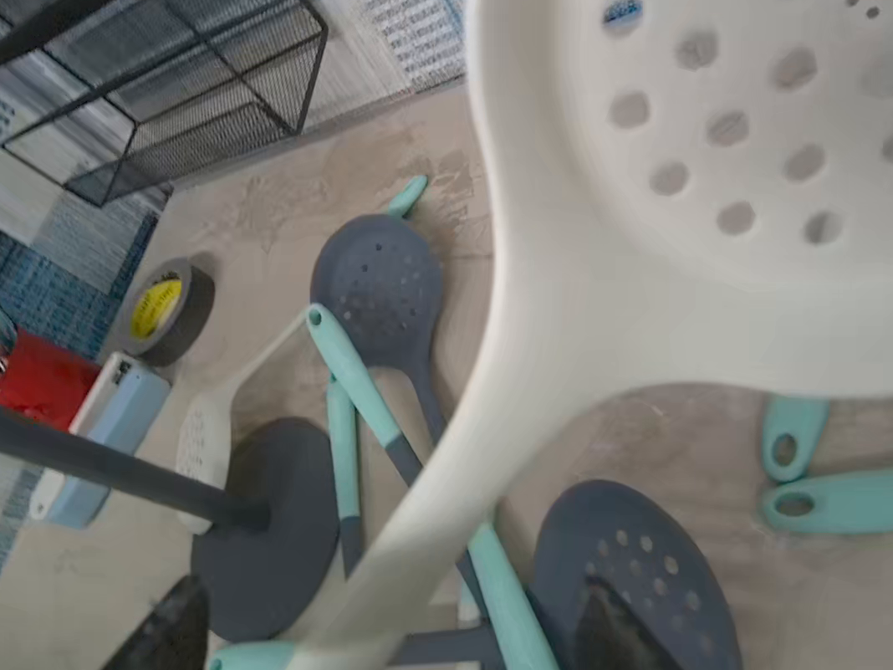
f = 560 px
claw alignment to the cream stem at (433, 522) ... 0.2 inches right / 0.9 inches up
